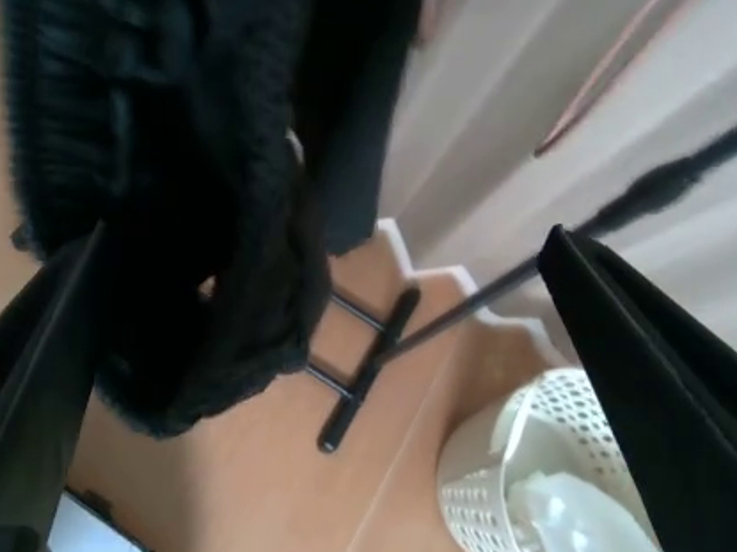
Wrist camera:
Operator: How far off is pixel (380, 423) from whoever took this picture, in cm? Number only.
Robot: 122
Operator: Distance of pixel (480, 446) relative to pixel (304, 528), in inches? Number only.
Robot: 15
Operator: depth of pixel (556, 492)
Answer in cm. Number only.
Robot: 115
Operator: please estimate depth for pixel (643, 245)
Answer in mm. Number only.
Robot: 962
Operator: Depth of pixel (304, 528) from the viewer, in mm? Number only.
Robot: 1108
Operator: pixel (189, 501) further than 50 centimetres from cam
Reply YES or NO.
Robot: YES
